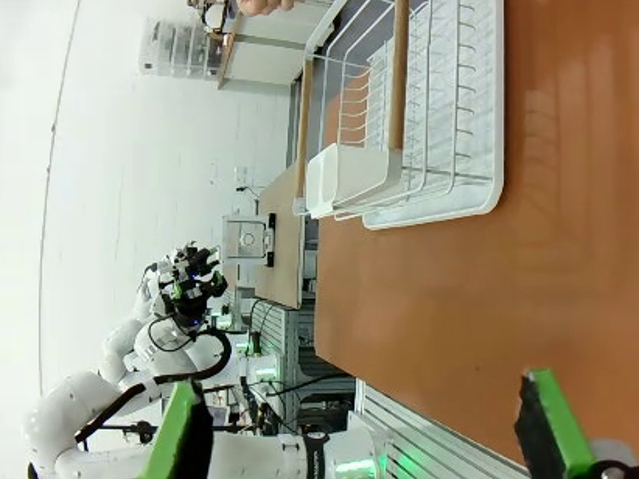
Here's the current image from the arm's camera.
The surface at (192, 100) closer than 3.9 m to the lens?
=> Nope
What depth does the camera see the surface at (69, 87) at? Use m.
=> 5.10 m from the camera.
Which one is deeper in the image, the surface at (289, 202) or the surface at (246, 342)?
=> The surface at (246, 342) lies farther out.
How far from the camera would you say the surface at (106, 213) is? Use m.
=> Its depth is about 5.16 m.
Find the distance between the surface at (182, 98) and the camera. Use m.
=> Around 5.39 m.
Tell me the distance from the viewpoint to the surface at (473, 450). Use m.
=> The surface at (473, 450) sits about 0.75 m away.
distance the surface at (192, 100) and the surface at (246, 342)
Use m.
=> It comes to 3.20 m.
